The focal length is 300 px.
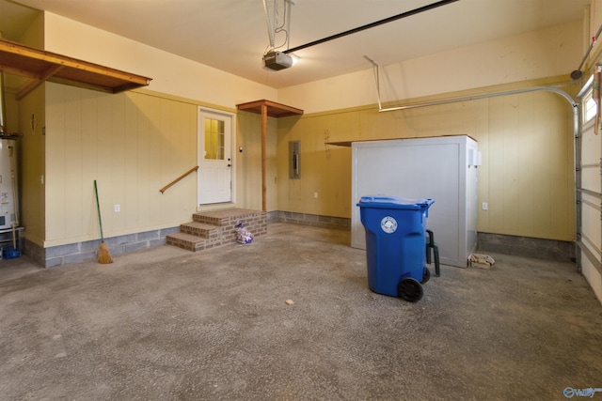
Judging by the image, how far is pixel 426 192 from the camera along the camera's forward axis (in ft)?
14.4

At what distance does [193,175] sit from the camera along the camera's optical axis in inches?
242

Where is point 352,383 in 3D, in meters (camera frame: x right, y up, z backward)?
(0.31, -1.12, -1.87)

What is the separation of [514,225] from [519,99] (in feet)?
6.63

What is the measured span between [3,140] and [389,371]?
248 inches

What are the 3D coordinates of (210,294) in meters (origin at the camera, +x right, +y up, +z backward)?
(-0.98, -1.01, -3.28)

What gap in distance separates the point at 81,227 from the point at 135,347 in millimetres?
3235

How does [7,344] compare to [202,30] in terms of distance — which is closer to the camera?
[7,344]

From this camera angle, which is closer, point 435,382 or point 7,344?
point 435,382

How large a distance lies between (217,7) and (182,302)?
3.83m

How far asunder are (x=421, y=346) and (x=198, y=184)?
17.0ft

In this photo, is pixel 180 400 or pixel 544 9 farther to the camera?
pixel 544 9

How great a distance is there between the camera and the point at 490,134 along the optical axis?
507 cm

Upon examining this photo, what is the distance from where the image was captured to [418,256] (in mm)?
3078

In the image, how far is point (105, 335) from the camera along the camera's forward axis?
2.44 meters

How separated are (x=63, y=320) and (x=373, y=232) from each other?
2980 mm

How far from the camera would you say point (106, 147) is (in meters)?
4.86

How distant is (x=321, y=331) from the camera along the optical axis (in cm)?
249

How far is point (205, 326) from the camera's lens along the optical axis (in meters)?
2.58

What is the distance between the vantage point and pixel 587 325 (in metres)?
2.58

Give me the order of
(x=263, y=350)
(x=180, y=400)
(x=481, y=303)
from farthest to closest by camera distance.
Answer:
1. (x=481, y=303)
2. (x=263, y=350)
3. (x=180, y=400)

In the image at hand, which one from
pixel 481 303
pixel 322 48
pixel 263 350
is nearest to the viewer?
pixel 263 350

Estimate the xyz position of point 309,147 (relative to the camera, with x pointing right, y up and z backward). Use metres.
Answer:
(0.22, 1.29, -7.48)
